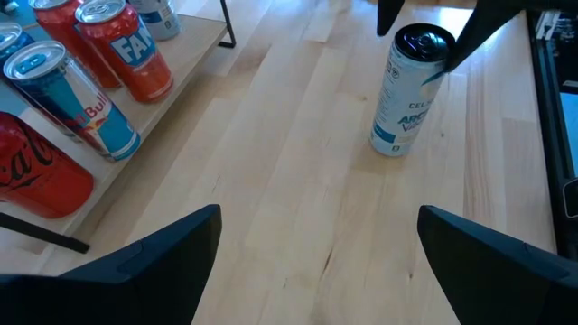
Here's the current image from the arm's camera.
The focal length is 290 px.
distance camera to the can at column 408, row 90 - 28.8 cm
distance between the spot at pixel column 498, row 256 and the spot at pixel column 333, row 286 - 26.3 cm
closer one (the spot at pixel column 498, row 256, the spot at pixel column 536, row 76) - the spot at pixel column 498, row 256
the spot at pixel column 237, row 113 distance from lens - 44.6 cm
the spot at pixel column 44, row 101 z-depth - 27.0 cm
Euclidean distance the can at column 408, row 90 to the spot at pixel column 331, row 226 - 17.0 cm
